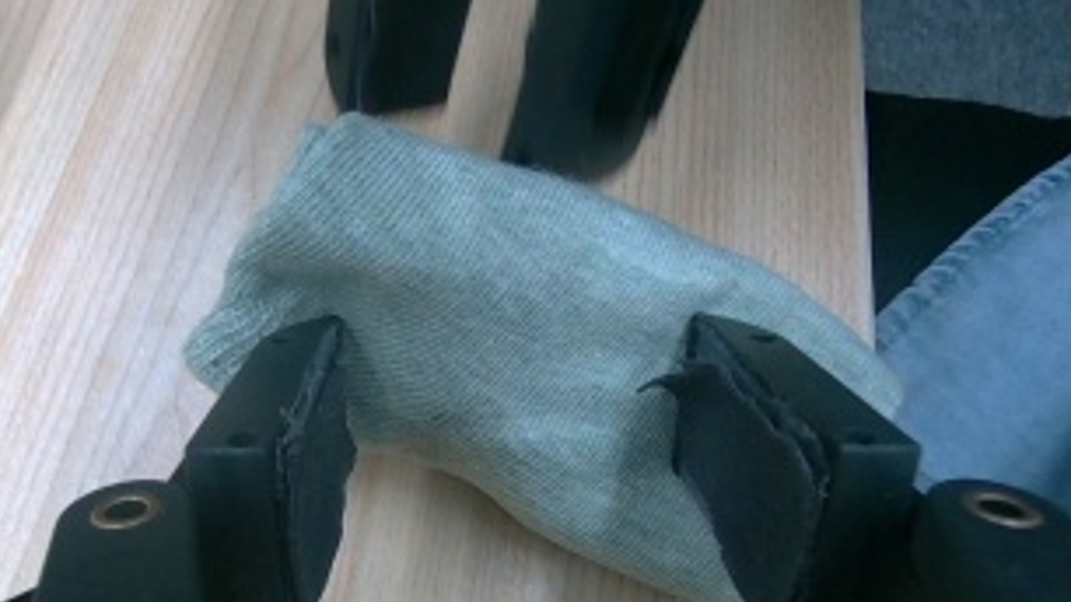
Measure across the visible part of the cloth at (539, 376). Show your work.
True size ≈ 4.1 cm
Endpoints: (486, 491), (618, 205)
Size in pixels = √((618 − 486)² + (491 − 205)²) = 315 px
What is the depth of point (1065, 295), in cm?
22.1
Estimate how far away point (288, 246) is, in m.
0.089
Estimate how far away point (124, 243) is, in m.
0.146
